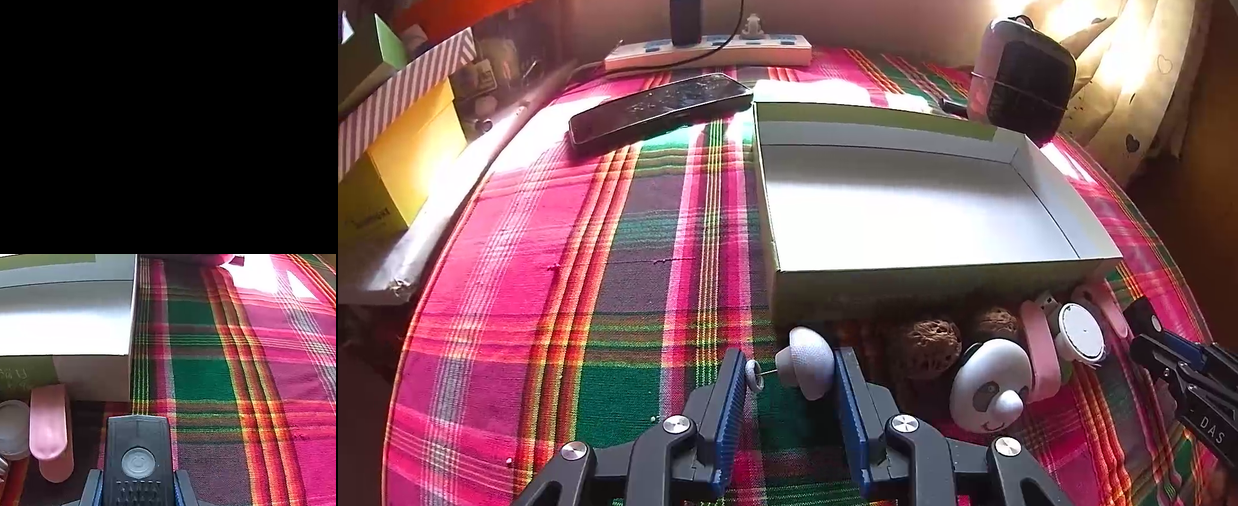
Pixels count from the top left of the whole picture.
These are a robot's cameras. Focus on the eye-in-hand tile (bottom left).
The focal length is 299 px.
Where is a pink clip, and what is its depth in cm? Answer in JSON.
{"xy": [50, 433], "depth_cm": 13.1}
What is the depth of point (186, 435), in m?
0.155
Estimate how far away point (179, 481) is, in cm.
10.5
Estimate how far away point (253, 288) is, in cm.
26.1
